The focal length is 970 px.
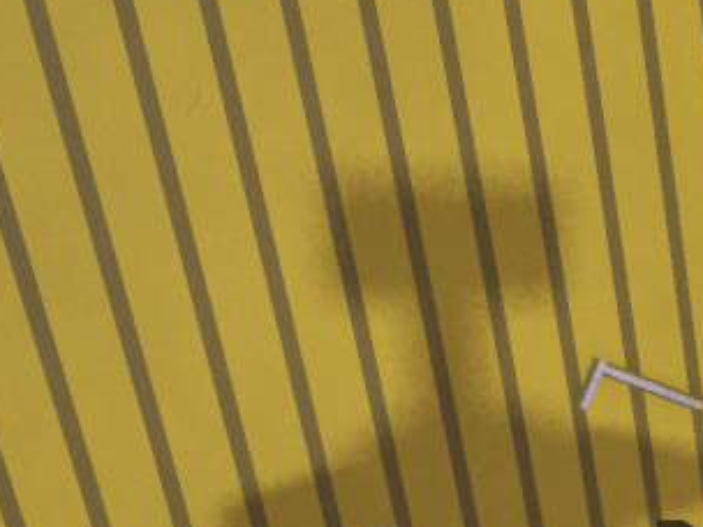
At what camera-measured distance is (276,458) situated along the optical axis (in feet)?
0.702

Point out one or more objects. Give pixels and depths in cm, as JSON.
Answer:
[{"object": "hex key", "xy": [637, 382], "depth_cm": 22.2}]

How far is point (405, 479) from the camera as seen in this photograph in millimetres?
219

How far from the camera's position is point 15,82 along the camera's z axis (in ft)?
0.650

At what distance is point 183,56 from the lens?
202 mm

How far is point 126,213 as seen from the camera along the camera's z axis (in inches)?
8.02

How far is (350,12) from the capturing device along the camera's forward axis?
206 mm

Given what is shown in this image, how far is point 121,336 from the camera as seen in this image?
0.677ft

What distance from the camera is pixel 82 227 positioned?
0.203m
